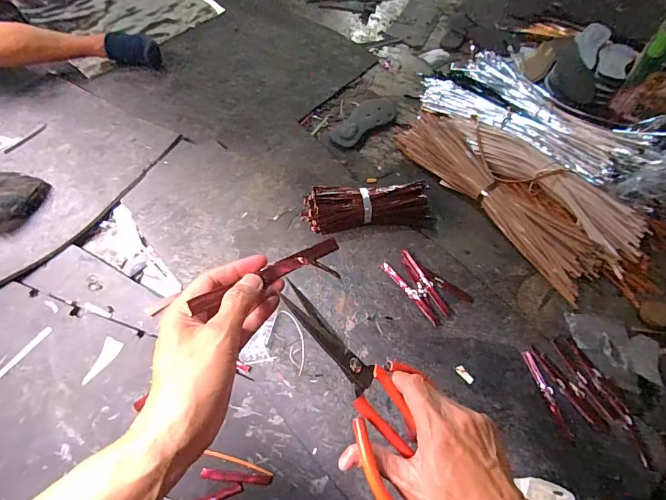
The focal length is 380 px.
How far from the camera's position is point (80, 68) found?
42.82 inches

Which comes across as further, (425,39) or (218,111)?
(425,39)

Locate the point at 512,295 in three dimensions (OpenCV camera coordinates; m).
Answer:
(0.343, 0.087, 0.730)

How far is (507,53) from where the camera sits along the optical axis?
3.850 ft

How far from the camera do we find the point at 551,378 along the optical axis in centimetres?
63.4

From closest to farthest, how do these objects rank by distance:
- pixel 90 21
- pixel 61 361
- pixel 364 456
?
pixel 364 456 < pixel 61 361 < pixel 90 21

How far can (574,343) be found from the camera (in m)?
0.68

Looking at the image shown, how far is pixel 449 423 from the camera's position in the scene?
30.4 cm

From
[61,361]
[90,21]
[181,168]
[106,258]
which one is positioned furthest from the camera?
[90,21]

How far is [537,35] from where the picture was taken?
1215 millimetres

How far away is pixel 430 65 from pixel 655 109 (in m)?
0.60

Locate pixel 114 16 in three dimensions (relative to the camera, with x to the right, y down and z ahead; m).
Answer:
(-0.680, -0.728, 1.200)

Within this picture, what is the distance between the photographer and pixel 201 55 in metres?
1.10

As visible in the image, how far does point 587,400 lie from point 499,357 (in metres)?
0.14

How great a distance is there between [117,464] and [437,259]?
625 millimetres

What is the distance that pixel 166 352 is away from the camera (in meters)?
0.27

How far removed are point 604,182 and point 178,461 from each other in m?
0.93

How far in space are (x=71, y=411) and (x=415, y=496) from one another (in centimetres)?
54.7

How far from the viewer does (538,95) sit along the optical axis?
1043mm

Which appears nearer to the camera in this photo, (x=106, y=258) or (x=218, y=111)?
(x=106, y=258)

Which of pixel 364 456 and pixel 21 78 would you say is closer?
pixel 364 456

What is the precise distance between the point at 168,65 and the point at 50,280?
0.67m

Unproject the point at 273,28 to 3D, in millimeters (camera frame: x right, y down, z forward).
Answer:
(-185, -687, 1193)
